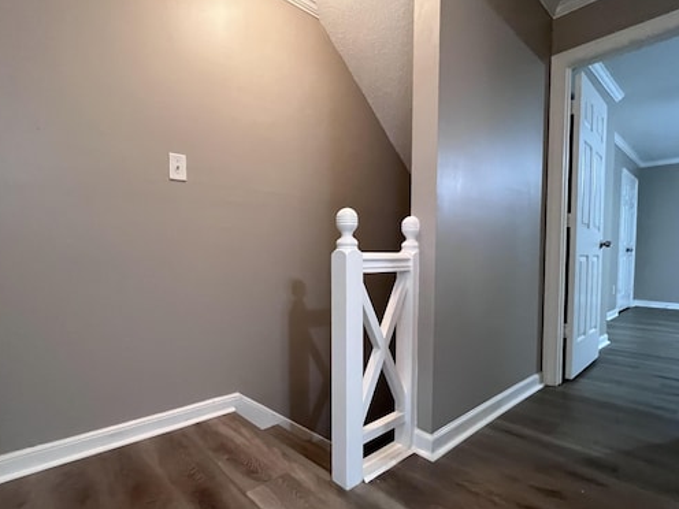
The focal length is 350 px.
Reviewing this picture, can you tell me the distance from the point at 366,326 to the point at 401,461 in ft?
1.83

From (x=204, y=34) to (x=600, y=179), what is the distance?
2.93 metres

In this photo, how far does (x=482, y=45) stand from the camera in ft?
5.61

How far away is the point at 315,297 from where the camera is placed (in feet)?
6.96

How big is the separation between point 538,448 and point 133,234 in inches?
75.7

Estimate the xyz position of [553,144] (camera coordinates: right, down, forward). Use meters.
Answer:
(1.32, -0.67, 2.25)

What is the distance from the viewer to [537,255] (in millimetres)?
2196

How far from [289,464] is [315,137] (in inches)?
66.9

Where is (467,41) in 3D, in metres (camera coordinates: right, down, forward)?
(0.55, -0.93, 1.61)

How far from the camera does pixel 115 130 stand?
1.41 meters

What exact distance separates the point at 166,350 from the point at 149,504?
62 cm

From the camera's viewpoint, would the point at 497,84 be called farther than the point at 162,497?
Yes

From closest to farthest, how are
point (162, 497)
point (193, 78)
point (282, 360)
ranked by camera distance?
point (162, 497) → point (193, 78) → point (282, 360)

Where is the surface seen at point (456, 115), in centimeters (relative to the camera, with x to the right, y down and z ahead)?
(49, -58, 153)

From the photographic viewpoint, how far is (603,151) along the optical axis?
9.60 ft

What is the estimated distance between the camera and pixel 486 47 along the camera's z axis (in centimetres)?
174

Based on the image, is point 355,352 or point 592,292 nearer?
point 355,352

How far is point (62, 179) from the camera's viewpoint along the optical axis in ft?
4.22

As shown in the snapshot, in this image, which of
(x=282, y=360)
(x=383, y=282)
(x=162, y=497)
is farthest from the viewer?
(x=383, y=282)

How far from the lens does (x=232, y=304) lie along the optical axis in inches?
68.3

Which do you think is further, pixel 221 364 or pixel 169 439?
pixel 221 364

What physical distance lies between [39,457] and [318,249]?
1.53 m

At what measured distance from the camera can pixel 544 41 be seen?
7.38ft
